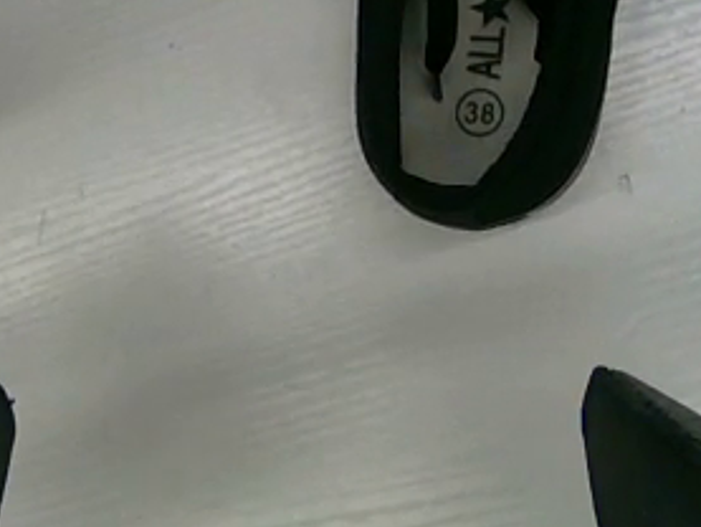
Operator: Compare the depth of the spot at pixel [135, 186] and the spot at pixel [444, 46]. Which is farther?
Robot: the spot at pixel [135, 186]
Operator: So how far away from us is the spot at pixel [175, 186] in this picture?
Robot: ~12.2 in
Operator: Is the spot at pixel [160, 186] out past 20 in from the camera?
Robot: no
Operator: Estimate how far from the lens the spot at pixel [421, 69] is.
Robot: ~10.8 in
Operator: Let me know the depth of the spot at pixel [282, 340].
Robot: ~12.1 in
